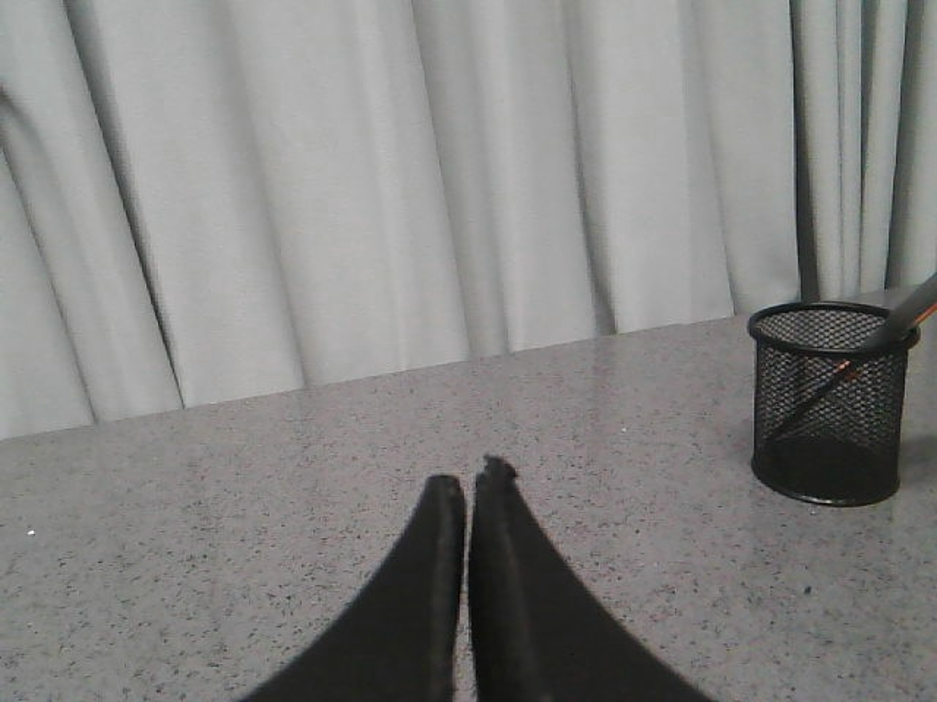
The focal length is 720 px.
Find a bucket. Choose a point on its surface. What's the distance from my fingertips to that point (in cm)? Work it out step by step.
Where the fingertips would meet: pixel (467, 526), depth: about 11.6 cm
Bucket: pixel (829, 408), depth: about 39.8 cm
Ahead = object depth - fingertip depth = 39.8 - 11.6 = 28.2 cm
Right of the fingertips: about 19.7 cm
Down from the fingertips: about 1.4 cm
Total distance = sqrt(ahead^2 + right^2 + down^2) = sqrt(28.2^2 + 19.7^2 + 1.4^2) = 34.4 cm
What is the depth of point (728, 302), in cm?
75.1
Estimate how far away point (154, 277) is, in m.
0.60
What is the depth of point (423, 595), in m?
0.08
